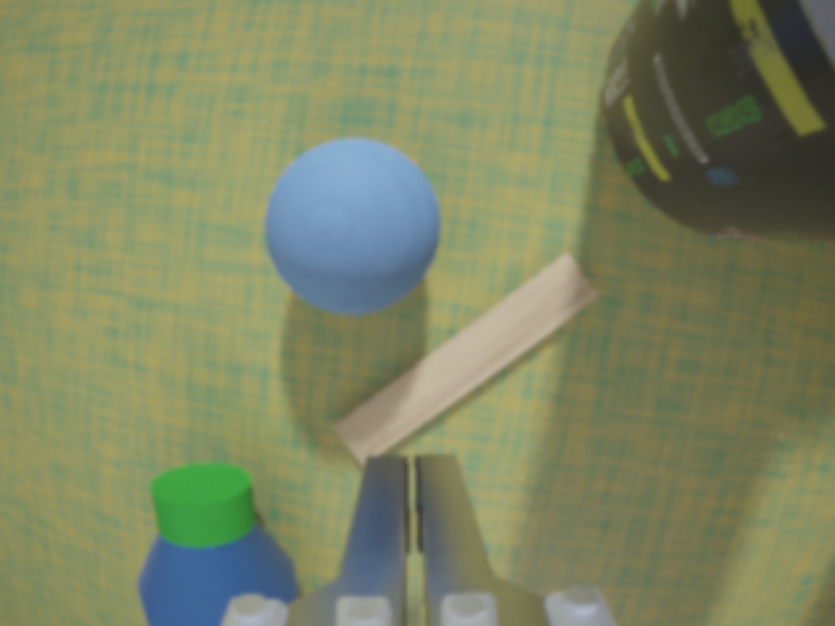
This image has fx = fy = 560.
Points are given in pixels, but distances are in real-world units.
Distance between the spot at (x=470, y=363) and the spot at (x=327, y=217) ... 6 cm
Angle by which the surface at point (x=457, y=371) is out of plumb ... 90 degrees
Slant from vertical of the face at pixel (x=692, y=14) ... 0 degrees
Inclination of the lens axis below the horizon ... 79 degrees
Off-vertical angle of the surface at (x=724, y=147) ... 0 degrees
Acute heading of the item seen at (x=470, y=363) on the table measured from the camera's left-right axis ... 38 degrees
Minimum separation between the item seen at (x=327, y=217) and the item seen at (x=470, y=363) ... 2 cm
